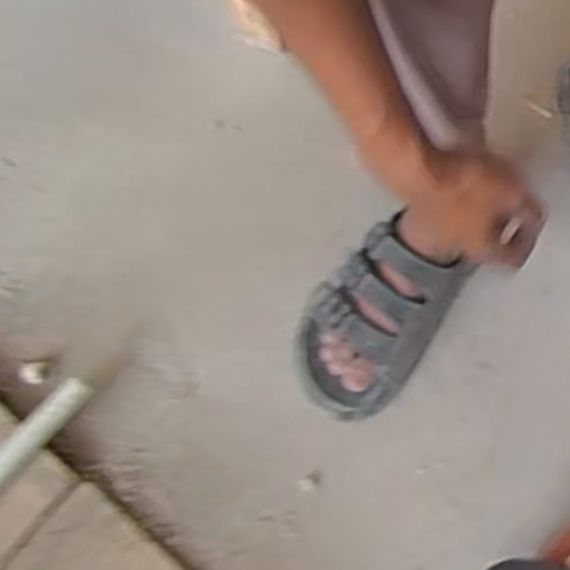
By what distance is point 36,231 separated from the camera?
0.935 m

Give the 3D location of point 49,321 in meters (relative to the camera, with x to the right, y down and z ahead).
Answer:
(-0.227, 0.032, 0.897)

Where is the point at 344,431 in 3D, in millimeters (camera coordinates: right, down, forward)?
(56, 131, 822)

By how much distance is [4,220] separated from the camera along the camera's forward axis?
0.943 metres

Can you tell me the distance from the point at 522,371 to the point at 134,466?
0.360 m

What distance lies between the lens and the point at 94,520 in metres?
0.800

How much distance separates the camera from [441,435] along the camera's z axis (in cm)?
80.7

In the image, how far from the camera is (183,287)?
2.947ft

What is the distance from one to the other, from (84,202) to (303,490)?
38.4 cm

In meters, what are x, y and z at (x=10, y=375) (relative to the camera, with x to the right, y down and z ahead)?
(-0.254, 0.080, 0.869)

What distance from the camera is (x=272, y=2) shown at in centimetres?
40.3

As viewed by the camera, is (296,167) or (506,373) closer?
(506,373)

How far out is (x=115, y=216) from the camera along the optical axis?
94.9 centimetres

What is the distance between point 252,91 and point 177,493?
448mm

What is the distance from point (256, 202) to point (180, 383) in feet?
0.635

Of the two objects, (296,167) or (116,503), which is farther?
(296,167)

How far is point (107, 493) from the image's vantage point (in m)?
0.809

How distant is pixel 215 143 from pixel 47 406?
34.0cm

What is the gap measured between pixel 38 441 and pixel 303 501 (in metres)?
0.236

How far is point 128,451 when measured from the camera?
0.825 meters
